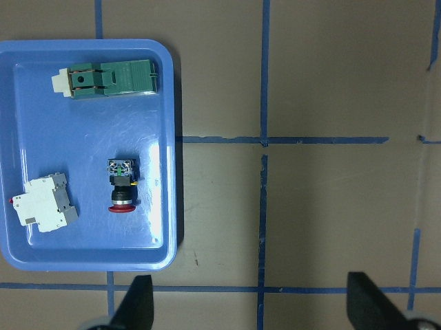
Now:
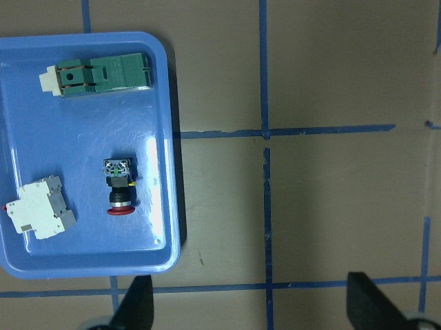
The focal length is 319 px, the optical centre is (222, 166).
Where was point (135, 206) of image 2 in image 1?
[136, 205]
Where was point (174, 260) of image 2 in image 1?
[170, 260]
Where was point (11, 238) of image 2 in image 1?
[15, 230]
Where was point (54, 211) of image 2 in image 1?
[58, 206]
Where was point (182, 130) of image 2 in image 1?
[184, 134]
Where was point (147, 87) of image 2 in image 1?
[152, 92]
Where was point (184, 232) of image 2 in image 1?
[181, 233]
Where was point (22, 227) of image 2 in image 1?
[26, 220]
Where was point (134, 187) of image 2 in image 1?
[135, 186]
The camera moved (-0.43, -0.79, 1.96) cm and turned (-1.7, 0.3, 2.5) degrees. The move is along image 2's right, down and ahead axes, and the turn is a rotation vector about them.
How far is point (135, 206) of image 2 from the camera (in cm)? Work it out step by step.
In image 1: (136, 205)
Lens distortion: small
With the camera's turn undone = (136, 205) rotated by (1.7, -0.3, -2.5) degrees = (136, 199)
Disparity in y = 199 - 206 = -7 px, too small to triangulate
Depth ≈ 47.3 cm
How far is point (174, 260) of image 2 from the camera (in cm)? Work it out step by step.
In image 1: (170, 260)
Lens distortion: small
With the camera's turn undone = (170, 260) rotated by (1.7, -0.3, -2.5) degrees = (173, 252)
Disparity in y = 252 - 260 = -8 px, too small to triangulate
Depth ≈ 45.8 cm
